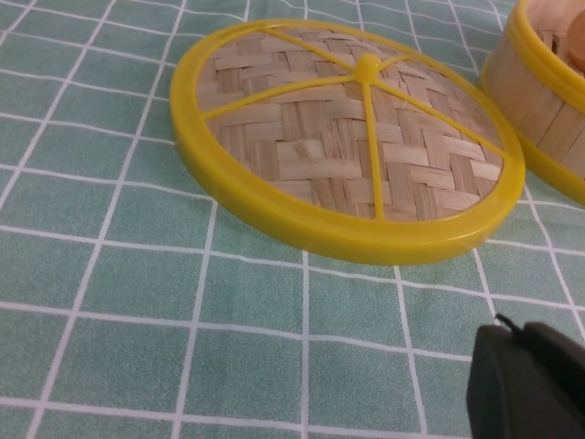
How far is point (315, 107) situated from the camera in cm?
30.6

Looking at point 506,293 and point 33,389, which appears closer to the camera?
point 33,389

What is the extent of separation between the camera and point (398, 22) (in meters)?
0.477

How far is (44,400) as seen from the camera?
197 mm

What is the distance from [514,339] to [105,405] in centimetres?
15.3

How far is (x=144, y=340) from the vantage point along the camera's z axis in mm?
221

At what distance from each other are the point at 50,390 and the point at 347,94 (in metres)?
0.212

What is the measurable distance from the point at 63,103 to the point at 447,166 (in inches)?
8.54

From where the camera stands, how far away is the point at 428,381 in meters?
0.236

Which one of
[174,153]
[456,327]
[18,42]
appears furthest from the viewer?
[18,42]

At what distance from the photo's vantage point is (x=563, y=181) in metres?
0.351

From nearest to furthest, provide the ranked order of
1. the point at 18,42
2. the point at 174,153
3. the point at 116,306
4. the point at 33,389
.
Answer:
the point at 33,389 → the point at 116,306 → the point at 174,153 → the point at 18,42

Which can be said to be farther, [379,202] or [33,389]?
[379,202]

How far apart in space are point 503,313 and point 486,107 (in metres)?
0.160

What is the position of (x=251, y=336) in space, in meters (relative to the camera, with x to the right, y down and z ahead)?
(-0.017, 0.049, 0.232)

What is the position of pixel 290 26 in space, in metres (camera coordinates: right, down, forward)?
(-0.001, -0.131, 0.377)

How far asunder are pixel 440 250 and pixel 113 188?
6.56 inches

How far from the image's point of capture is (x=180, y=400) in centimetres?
20.7

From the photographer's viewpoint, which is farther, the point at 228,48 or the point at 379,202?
the point at 228,48

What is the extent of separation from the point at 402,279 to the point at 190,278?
10.4cm

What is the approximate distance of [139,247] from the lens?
25.2 centimetres

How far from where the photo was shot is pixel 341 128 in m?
0.298

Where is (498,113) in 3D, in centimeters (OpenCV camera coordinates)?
(13.9, -7.1, 37.2)
